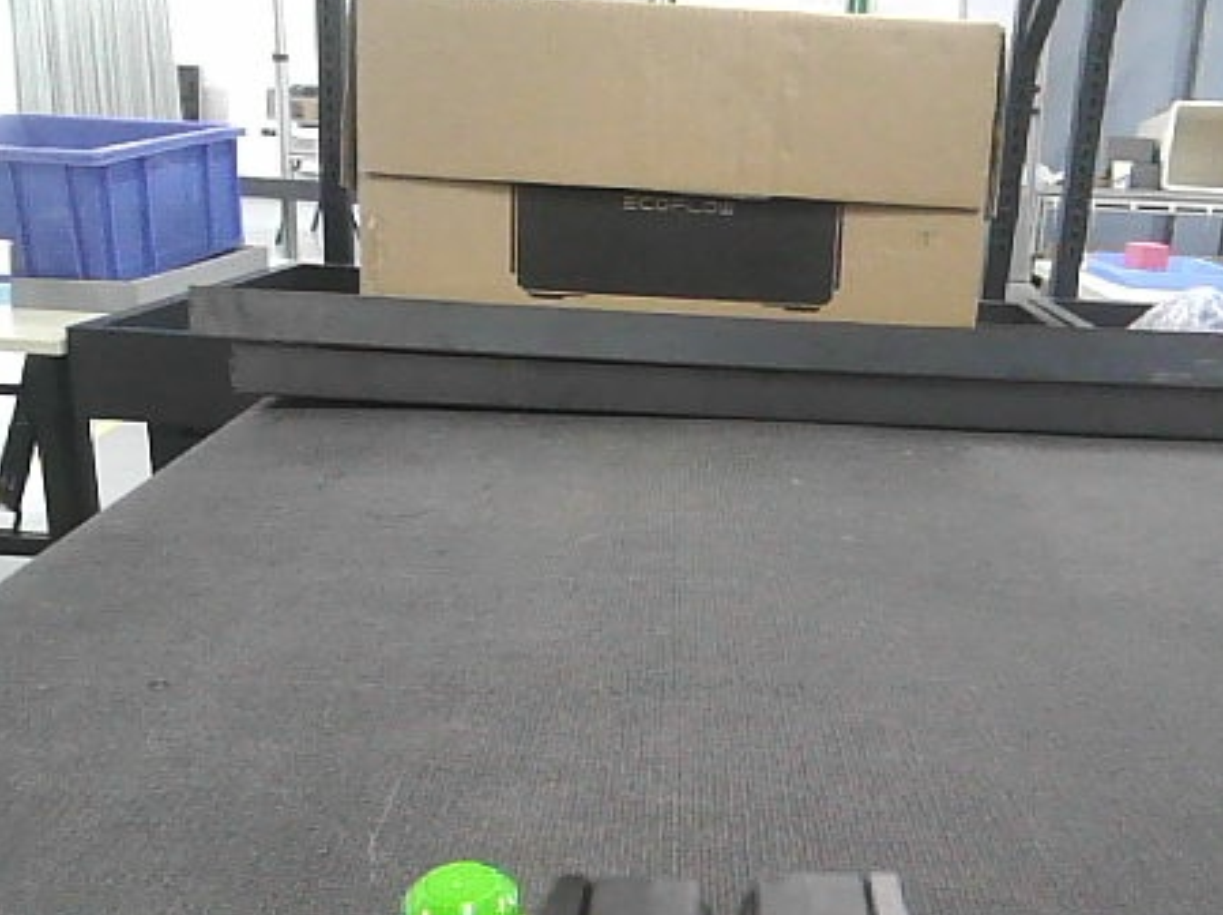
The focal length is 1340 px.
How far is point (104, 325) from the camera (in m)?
1.340
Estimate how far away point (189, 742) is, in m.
0.484
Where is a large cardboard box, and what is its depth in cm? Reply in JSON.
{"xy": [682, 151], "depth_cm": 95.4}
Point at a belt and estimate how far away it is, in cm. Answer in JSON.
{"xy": [1006, 673], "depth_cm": 57.2}
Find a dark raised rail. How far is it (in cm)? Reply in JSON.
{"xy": [897, 385], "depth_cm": 98.8}
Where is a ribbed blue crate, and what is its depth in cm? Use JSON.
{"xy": [55, 191], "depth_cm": 147.5}
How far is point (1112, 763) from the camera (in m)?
0.497
